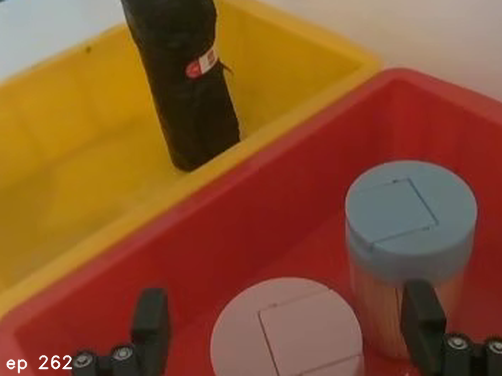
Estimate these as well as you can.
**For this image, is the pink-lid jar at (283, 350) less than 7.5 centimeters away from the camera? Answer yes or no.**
no

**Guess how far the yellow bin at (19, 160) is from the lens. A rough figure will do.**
About 38 centimeters from the camera.

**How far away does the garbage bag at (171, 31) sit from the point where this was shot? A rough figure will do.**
Its depth is about 29 centimeters.

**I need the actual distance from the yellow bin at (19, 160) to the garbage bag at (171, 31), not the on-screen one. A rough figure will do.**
Close to 16 centimeters.

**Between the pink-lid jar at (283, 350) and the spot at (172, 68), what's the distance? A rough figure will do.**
Close to 19 centimeters.

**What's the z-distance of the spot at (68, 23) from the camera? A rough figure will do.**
Roughly 56 centimeters.

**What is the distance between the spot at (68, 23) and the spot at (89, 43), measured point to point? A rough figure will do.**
roughly 21 centimeters

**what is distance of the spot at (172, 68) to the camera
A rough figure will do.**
Roughly 31 centimeters from the viewpoint.

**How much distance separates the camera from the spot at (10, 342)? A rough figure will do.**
It's roughly 21 centimeters from the lens.

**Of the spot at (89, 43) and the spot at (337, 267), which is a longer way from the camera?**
The spot at (89, 43) is the farther one.

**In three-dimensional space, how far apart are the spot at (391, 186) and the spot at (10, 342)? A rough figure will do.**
About 16 centimeters.

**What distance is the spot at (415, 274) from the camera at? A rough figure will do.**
I'd say 21 centimeters.

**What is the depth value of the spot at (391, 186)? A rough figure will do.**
I'd estimate 22 centimeters.

